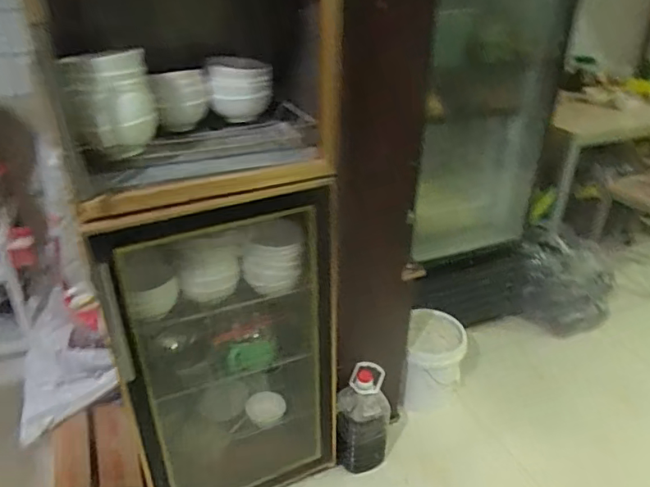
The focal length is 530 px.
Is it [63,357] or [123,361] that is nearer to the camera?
[123,361]

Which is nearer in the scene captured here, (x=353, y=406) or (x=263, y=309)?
(x=263, y=309)

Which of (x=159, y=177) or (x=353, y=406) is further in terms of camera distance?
(x=353, y=406)

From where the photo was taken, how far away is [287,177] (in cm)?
110.5

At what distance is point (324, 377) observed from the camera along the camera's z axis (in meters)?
1.577

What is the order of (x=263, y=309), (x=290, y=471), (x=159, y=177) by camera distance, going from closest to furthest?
(x=159, y=177) < (x=263, y=309) < (x=290, y=471)

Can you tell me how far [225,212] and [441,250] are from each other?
1160 millimetres

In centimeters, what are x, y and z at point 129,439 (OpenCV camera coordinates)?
(-55.7, 56.0, 152.1)

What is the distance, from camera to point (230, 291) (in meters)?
1.253

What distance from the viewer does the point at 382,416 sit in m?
1.573

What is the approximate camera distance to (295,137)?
3.856ft

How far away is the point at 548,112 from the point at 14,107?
2.080 m

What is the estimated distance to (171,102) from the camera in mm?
1160

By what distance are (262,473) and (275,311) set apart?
0.543 m

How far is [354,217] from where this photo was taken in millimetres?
1631

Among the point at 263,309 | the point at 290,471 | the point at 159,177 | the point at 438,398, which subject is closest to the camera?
the point at 159,177

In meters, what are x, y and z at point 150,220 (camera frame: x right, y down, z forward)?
(-0.337, -0.045, 1.032)

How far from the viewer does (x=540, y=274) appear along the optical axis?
2214 millimetres

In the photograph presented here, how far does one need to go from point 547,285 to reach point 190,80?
67.74 inches

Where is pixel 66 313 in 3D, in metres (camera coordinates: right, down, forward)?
(-0.926, 0.252, 1.916)

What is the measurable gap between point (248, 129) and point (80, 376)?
3.301 feet

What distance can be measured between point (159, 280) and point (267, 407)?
1.877 ft

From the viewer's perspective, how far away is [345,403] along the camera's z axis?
1.614m
